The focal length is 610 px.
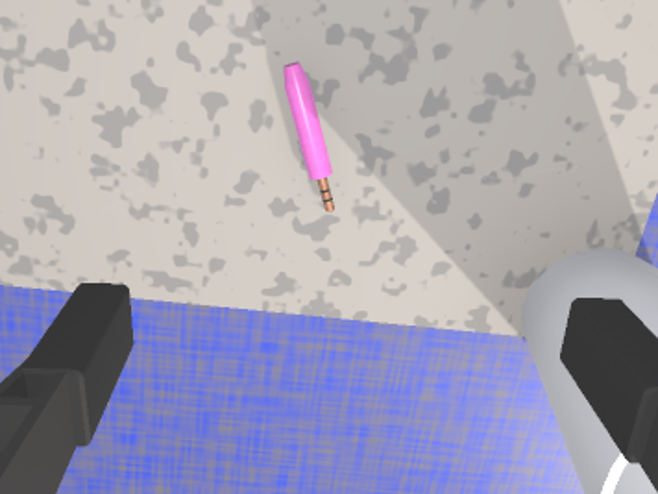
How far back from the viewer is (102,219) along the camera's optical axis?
21.6cm

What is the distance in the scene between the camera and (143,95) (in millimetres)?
198

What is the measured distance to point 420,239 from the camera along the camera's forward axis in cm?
22.8

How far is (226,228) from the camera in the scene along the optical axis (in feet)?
0.73

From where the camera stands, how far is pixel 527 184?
221 millimetres

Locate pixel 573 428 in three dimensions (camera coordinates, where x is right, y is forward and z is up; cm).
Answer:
(7.0, 18.5, -5.2)

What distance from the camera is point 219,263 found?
0.23 m

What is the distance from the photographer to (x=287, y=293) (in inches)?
9.23

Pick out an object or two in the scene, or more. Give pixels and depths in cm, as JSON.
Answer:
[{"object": "plug", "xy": [309, 130], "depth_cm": 19.9}]

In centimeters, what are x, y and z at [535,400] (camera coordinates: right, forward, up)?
(8.5, 26.4, -6.3)

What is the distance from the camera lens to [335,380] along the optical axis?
25.4cm
